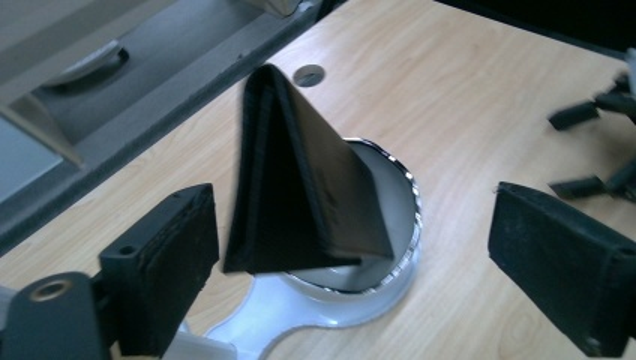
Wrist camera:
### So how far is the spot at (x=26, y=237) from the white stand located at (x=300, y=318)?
The distance is about 1360 mm.

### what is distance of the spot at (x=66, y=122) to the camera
I'd estimate 1437 mm.

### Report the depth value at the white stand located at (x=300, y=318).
292 mm or so.

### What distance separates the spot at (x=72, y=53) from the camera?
About 1064 mm.

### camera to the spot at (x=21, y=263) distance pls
Around 388 mm.

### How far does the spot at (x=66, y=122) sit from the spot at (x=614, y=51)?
Just about 2187 mm.

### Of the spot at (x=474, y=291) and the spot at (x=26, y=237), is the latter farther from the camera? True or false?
true

